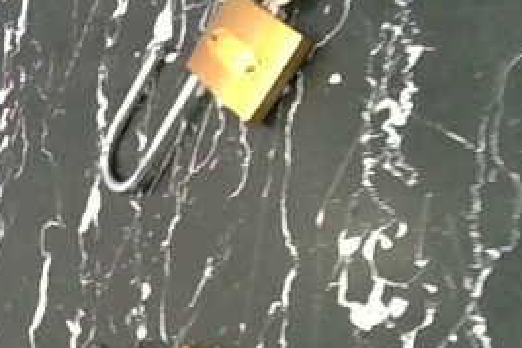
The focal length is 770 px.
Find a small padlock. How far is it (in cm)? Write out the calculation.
Pixel: (249, 53)
Edges: (216, 98), (275, 16)
Apparent size = sqrt((275 - 216)^2 + (98 - 16)^2) = 101 px
Real size ≈ 4.5 cm
Depth = focal length * real size / apparent size = 770 * 4.5 / 101 = 34.3 cm
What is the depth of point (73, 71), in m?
0.474
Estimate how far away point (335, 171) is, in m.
0.331
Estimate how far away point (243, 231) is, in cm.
36.4
